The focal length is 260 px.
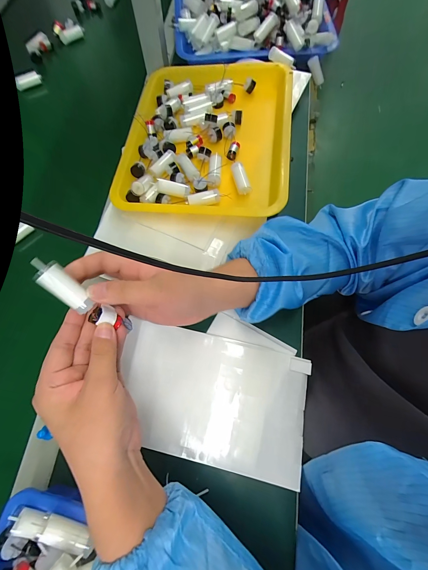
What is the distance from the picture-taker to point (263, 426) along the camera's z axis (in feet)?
1.08

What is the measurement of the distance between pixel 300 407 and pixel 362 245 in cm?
21.7

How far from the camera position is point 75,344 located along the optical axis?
246 mm

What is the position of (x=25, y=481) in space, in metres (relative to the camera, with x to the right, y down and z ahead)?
(-0.229, 0.239, 0.319)

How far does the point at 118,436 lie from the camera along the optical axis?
21.3 cm

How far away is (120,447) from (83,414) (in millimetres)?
42

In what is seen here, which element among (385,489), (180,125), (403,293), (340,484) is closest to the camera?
(385,489)

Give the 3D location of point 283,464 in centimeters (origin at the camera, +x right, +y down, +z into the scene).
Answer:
(8.3, 21.5, 31.4)

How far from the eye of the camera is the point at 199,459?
315 millimetres

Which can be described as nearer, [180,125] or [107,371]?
[107,371]

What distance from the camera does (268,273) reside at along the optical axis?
11.79 inches

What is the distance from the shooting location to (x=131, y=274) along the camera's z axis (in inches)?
10.89

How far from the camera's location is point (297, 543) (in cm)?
28.9

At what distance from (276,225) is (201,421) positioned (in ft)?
0.87

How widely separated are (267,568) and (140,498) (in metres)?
0.19

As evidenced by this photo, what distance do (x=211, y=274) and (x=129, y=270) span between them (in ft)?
0.30

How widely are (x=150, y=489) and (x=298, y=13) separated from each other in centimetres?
81.9

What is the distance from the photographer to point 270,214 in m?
0.35

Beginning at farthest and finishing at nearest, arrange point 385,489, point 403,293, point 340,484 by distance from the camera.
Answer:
point 403,293 > point 340,484 > point 385,489

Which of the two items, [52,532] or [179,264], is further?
[179,264]

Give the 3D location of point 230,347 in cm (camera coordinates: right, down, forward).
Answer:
(2.3, 8.6, 35.8)

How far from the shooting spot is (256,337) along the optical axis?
0.37 meters

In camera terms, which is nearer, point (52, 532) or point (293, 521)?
point (52, 532)
